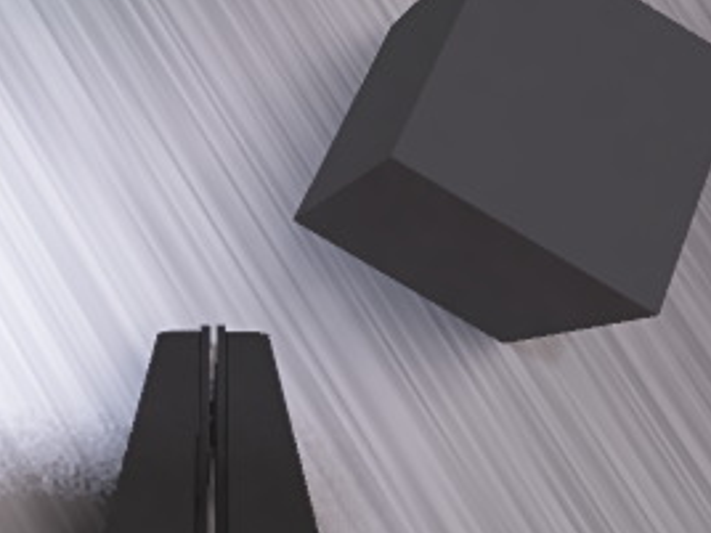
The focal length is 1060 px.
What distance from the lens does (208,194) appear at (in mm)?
153

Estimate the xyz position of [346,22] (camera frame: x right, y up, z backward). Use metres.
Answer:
(-0.001, 0.039, -0.166)

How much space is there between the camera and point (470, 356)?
0.16 metres

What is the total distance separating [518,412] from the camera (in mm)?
165

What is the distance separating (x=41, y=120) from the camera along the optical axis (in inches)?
5.73

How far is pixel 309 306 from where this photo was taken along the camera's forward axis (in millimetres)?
156

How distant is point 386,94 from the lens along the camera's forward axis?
144mm

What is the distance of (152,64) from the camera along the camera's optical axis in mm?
153

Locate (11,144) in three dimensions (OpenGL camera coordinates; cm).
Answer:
(-4.8, 1.7, -14.3)

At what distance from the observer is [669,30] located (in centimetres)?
14.0

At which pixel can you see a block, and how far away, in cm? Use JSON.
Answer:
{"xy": [526, 144], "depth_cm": 13.0}
